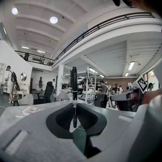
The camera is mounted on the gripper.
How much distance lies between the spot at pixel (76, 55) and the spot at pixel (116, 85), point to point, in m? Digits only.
4.5
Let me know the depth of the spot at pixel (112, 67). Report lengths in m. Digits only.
3.4
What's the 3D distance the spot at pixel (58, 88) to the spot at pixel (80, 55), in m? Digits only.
2.3
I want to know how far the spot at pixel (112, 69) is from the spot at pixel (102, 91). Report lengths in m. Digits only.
3.3
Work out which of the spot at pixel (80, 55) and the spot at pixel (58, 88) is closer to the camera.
spot at pixel (80, 55)
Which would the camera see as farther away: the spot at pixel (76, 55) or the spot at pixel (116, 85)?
spot at pixel (116, 85)
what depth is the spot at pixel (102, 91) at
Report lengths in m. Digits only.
1.7
